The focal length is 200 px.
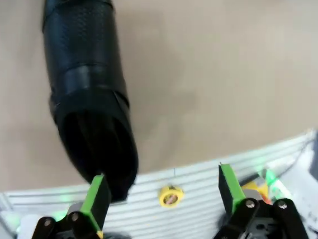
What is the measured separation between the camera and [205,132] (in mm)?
304

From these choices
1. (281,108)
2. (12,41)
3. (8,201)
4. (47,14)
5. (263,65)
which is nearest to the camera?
(47,14)

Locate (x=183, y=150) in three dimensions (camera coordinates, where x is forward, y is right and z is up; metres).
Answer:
(0.308, 0.039, -0.048)

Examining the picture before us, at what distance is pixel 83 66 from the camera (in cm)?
15.9

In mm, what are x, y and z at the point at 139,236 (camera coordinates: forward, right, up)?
(570, -61, -370)

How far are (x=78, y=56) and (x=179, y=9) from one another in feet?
0.478

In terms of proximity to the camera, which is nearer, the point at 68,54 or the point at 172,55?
the point at 68,54

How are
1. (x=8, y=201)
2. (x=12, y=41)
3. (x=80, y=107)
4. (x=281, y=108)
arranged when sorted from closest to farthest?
(x=80, y=107) < (x=12, y=41) < (x=281, y=108) < (x=8, y=201)

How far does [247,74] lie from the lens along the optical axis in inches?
11.16

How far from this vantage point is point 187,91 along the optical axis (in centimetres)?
27.3

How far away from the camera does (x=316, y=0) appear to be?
256 millimetres

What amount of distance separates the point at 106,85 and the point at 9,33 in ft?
0.554

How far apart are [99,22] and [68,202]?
464 mm

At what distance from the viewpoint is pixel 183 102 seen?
0.913 ft

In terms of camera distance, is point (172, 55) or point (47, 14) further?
point (172, 55)

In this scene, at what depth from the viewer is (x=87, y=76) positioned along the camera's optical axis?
15.8cm

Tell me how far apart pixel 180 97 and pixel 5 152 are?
10.96 inches

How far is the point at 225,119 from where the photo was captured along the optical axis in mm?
303

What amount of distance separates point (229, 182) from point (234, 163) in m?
0.449

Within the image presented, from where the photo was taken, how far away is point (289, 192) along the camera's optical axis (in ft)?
1.721

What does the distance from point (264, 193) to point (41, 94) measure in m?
0.587

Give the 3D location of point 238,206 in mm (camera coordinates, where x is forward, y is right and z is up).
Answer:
(98, 43, -47)

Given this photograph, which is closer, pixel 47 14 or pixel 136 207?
pixel 47 14
